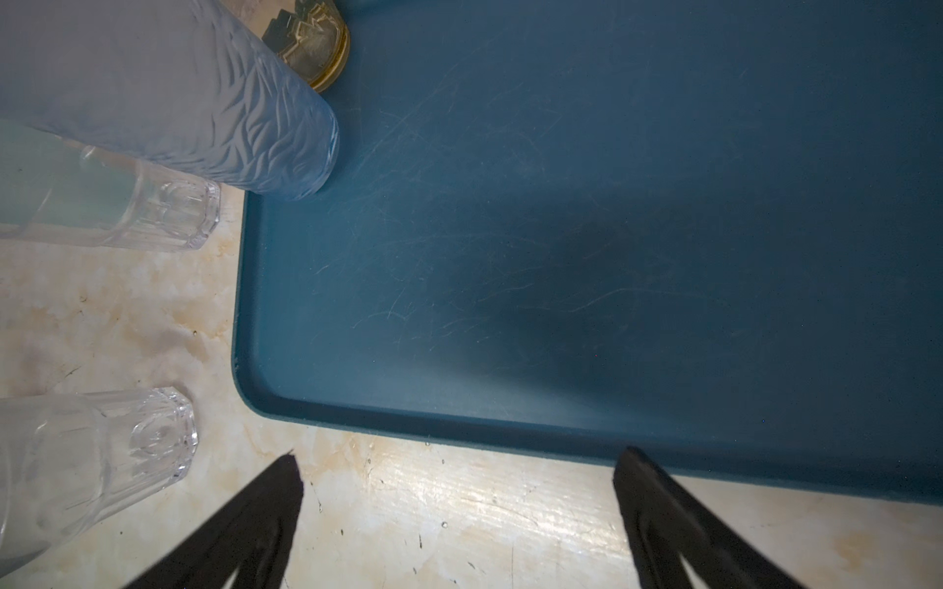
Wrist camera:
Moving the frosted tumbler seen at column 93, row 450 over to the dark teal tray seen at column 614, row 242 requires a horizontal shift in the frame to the right.
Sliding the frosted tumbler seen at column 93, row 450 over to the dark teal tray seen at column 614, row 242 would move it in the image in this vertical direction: up.
